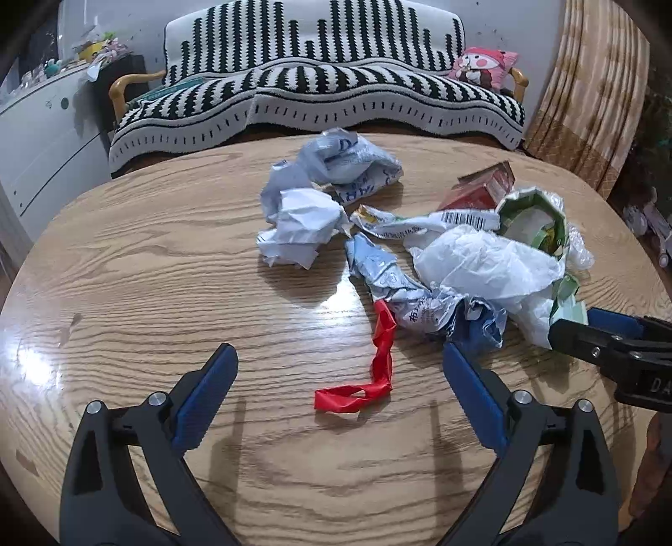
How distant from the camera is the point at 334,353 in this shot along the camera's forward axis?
0.14 m

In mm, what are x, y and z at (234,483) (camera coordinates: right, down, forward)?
(-51, 106, 90)

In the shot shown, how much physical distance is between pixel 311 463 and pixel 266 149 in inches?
13.39

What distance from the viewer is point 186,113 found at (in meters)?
0.59

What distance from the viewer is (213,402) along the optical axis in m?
0.08

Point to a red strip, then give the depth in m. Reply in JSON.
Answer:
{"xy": [380, 357], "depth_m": 0.129}

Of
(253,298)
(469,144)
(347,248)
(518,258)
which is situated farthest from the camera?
(469,144)

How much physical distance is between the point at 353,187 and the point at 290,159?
0.397ft

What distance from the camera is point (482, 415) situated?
6.8 cm

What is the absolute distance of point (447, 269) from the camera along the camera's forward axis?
0.14 m

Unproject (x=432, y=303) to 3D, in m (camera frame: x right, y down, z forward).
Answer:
(0.050, 0.016, 0.128)

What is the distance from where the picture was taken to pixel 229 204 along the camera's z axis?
0.749 feet

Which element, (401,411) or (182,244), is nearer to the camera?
(401,411)

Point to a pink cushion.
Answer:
(483, 67)

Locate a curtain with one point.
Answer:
[596,92]

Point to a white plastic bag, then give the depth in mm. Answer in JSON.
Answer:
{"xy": [483, 260], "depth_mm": 134}

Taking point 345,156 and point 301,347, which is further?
point 345,156

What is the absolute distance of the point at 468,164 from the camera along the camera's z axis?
30.3 centimetres

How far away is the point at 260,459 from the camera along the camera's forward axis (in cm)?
10.1

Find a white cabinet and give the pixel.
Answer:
(46, 138)

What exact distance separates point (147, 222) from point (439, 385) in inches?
11.66

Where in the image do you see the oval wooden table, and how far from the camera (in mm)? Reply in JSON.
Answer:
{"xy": [168, 273], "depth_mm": 174}

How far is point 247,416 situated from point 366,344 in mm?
79
